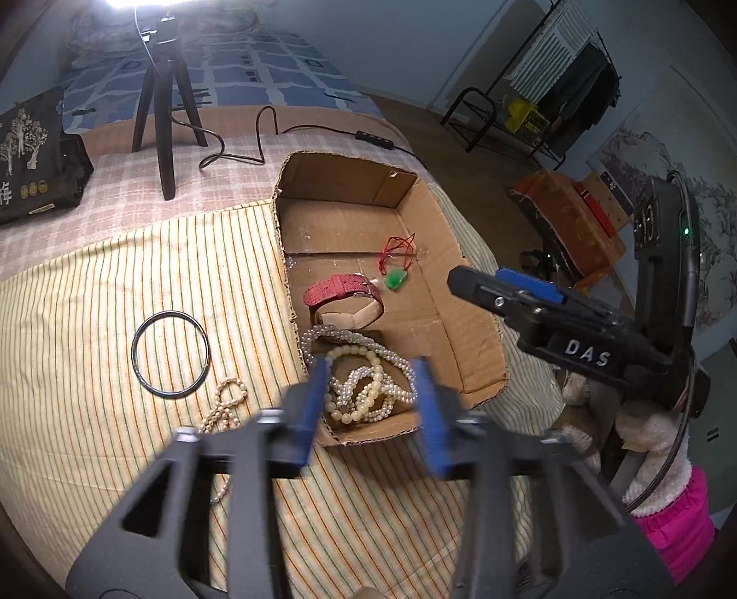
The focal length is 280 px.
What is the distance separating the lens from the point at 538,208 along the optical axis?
4.522ft

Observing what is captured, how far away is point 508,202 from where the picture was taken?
1.45 metres

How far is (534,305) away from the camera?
114 mm

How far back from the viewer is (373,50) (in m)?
1.26

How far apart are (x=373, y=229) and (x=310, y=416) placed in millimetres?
270

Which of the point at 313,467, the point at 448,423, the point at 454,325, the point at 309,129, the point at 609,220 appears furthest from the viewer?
the point at 609,220

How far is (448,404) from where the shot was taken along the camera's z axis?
85 millimetres

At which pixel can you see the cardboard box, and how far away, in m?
(444, 331), 0.288 m

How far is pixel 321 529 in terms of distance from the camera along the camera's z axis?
0.15 meters

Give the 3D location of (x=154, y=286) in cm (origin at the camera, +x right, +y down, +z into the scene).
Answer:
(-18.5, -0.3, 19.3)

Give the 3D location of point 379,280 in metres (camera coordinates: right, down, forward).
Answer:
(0.010, -0.010, 0.291)

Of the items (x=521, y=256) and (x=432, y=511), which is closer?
(x=432, y=511)

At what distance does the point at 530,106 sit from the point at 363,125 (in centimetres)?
181.8

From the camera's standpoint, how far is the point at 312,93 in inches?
20.94

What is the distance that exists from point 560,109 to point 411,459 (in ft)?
8.11

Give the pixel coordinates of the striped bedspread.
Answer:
(92, 369)

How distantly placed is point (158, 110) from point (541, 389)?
57.0cm

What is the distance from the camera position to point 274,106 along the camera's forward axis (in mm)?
419

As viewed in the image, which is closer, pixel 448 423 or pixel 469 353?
pixel 448 423
